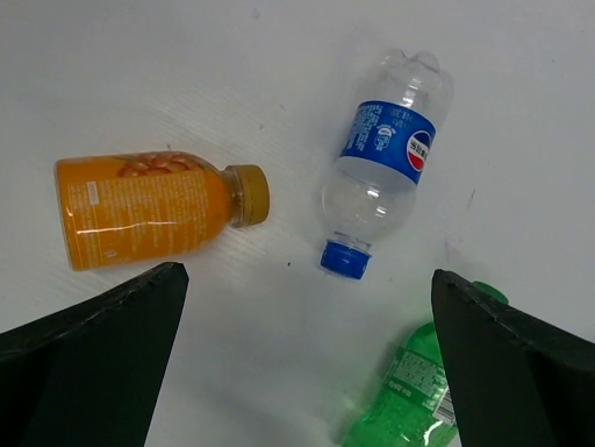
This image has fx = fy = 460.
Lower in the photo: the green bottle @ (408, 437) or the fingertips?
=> The green bottle @ (408, 437).
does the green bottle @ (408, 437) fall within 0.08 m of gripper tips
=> No.
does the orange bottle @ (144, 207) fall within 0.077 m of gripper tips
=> No.
